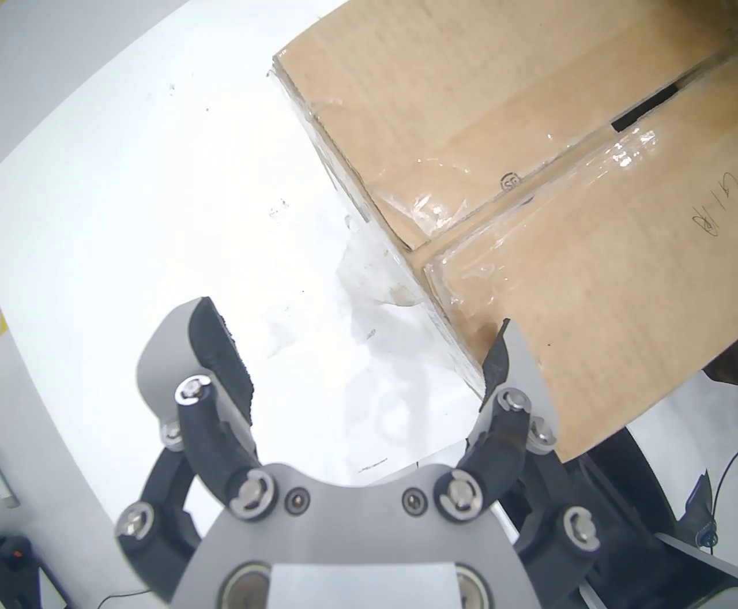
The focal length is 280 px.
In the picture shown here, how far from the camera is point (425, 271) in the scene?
0.410 ft

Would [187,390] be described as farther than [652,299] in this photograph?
No

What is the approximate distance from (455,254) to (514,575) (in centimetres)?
10.7

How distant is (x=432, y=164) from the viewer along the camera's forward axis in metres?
0.12

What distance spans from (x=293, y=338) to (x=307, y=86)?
0.753ft

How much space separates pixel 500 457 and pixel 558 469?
23 millimetres

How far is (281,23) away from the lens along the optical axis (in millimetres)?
282

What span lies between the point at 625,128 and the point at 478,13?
8.5 centimetres

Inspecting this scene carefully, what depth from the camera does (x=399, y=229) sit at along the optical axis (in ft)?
0.41

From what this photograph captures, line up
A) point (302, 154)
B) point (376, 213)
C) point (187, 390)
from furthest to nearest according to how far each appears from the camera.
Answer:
point (302, 154)
point (376, 213)
point (187, 390)

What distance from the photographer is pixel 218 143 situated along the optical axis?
29.5 centimetres

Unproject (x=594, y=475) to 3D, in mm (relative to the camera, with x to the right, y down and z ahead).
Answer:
(544, 390, 591)

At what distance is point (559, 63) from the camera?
0.11 meters

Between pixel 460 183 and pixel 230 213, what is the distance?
26.3 centimetres

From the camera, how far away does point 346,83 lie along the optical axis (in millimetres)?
122

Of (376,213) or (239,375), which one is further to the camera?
(376,213)

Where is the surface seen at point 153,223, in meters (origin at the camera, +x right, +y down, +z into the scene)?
(-0.238, -0.096, 0.306)

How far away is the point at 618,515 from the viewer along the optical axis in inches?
21.19

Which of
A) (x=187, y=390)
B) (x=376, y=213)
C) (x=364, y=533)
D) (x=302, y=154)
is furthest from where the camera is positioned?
(x=302, y=154)

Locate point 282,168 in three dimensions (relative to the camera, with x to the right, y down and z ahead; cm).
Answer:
(-8.2, -14.9, 29.2)

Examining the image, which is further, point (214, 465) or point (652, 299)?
point (652, 299)

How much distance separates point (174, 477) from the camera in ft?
0.24

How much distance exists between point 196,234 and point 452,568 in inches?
13.76
